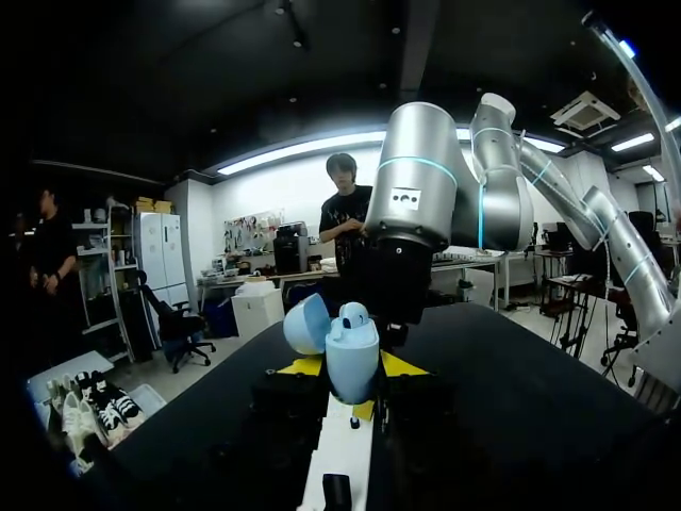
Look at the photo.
Input: Could you tell me how far apart pixel 258,228 and pixel 528,260 really are?
A) 14.5 ft B) 55.4 ft C) 7.4 ft D) 28.4 ft
Output: A)
Input: Pixel 411,352: less than 2 ft from camera?
A) No B) Yes
Output: B)
Input: how far away is pixel 227,266 from the camera in this shot
A) 10.7 ft B) 21.6 ft
Output: A)
Input: Depth estimate for pixel 196,167, please.
A) 54.3 ft B) 9.3 ft C) 30.1 ft D) 16.7 ft
Output: B)
